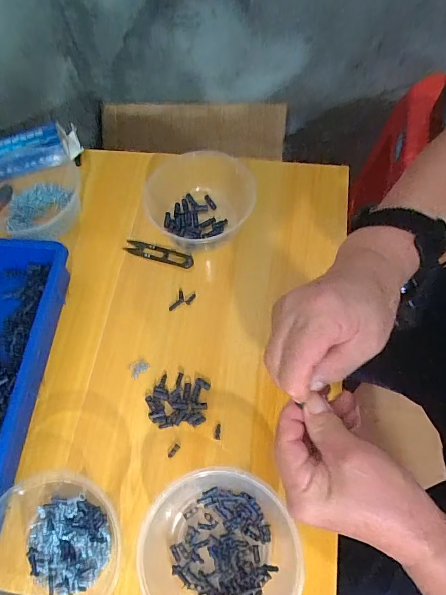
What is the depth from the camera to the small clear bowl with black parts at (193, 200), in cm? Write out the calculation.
Edges: (143, 200), (256, 200)
Real size parallel to the image plane ≈ 15.3 cm
Size in pixels = 256 − 143 = 113 px
Focal length ≈ 380 px
Depth = focal length × real size ÷ size in pixels = 380 × 15.3 ÷ 113 = 51.5 cm
